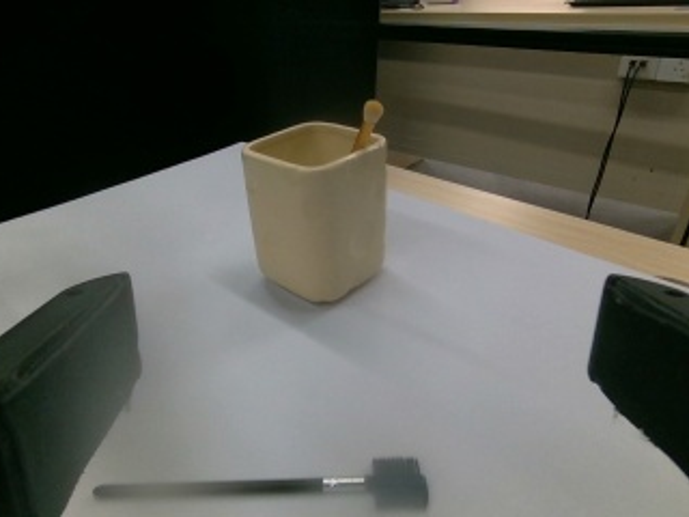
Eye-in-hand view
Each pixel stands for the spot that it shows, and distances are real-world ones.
A straight line from the spot at (x=416, y=48) to the spot at (x=308, y=231) would be 144 centimetres long.
The cup located at (x=317, y=210) appears at a camera distance of 30 centimetres.
Relative to the camera, the spot at (x=662, y=67) sits at a depth of 116 centimetres.
The straight-line distance between the spot at (x=455, y=406) and the cup located at (x=317, y=210) is 14 centimetres.
Measured from the camera, the closer of the spot at (x=308, y=231) and the spot at (x=455, y=406) is the spot at (x=455, y=406).
Of the spot at (x=636, y=192) and the spot at (x=416, y=48), the one sitting further away is the spot at (x=416, y=48).
The real-world distance between the spot at (x=352, y=434) and the spot at (x=662, y=67) is approximately 131 centimetres.
A string stretched from the spot at (x=500, y=102) to the spot at (x=636, y=192) would measure 46 centimetres.
